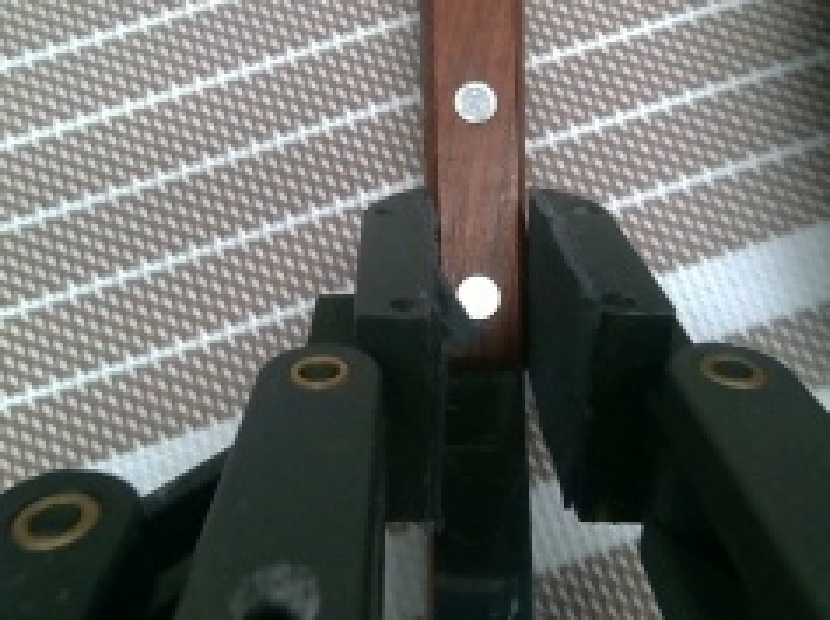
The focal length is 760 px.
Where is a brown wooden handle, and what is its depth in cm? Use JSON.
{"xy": [467, 176], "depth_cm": 9.6}
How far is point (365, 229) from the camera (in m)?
0.090
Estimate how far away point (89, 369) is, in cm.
11.0
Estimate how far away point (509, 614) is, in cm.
8.6
